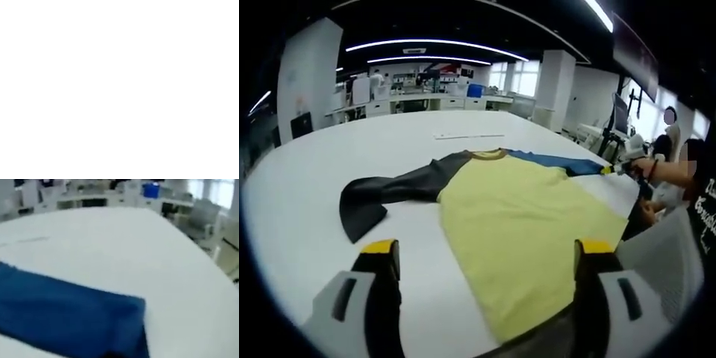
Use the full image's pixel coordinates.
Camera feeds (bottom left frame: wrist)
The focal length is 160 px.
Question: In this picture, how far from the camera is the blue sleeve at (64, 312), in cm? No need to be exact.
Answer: 17

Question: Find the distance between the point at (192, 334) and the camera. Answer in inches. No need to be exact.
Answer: 6

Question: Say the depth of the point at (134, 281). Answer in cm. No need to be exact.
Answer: 24

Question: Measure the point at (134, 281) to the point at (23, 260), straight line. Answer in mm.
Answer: 268

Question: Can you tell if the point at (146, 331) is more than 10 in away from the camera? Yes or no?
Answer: No.

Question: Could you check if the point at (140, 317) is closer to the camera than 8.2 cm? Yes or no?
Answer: No.

